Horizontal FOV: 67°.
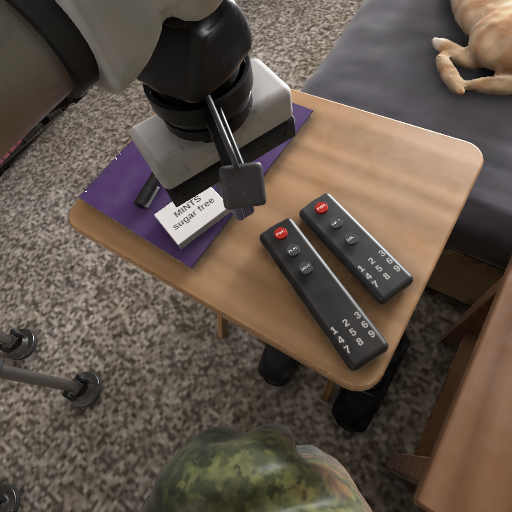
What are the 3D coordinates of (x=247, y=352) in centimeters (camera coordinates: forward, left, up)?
(108.3, 2.4, -27.2)

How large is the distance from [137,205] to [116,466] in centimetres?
82.3

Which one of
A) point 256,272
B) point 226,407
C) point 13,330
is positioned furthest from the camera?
point 13,330

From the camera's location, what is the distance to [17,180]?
153.2 centimetres

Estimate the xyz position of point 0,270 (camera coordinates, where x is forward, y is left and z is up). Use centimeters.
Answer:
(135.0, 89.8, -5.1)

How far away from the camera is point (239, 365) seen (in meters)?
1.071

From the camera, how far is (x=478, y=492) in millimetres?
420

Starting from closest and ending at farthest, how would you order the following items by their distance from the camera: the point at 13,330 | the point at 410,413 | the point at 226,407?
the point at 410,413 → the point at 226,407 → the point at 13,330

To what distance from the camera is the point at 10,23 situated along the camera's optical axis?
0.134 meters

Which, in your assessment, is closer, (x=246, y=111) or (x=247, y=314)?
(x=246, y=111)

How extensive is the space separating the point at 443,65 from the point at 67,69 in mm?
903

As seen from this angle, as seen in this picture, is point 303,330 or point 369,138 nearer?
point 303,330

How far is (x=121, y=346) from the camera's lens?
115.2cm

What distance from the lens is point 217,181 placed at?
0.968 ft

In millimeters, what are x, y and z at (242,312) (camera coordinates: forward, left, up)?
(441, 15, -65)

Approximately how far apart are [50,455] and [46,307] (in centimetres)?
44.6

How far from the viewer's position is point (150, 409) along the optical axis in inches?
41.65

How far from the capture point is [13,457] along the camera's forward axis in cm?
106.1

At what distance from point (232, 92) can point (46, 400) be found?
1.189 metres

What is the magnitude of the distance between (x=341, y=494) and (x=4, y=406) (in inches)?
44.36

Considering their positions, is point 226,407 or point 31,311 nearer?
point 226,407

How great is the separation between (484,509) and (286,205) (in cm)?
40.4

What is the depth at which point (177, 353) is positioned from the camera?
1115 mm
